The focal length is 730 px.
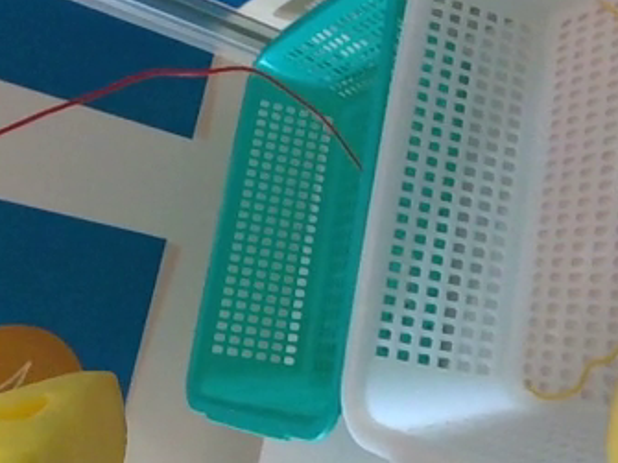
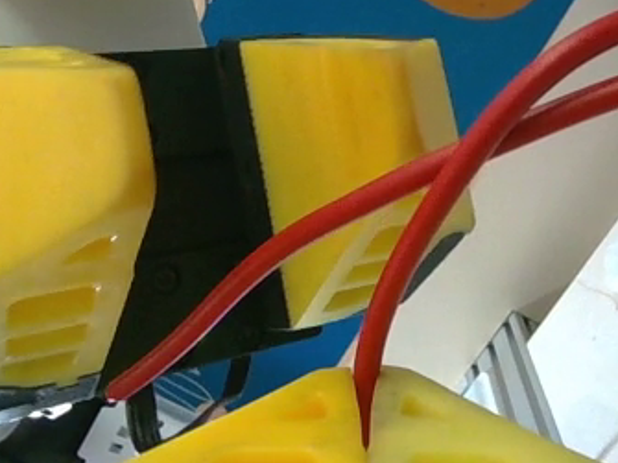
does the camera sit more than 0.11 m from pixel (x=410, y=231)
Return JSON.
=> {"result": false}
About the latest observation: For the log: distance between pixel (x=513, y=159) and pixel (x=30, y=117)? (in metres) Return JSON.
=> {"result_m": 0.639}
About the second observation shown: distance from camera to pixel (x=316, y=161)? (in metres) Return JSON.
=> {"result_m": 0.119}
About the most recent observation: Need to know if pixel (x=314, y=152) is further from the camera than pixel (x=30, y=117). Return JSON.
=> {"result": true}
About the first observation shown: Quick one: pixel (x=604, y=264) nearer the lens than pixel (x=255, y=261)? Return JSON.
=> {"result": true}
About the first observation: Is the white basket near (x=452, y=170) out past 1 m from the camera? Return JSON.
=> {"result": false}
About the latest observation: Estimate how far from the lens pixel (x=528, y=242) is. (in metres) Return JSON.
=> {"result_m": 0.709}
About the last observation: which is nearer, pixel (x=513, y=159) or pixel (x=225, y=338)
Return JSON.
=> {"result": "pixel (x=225, y=338)"}
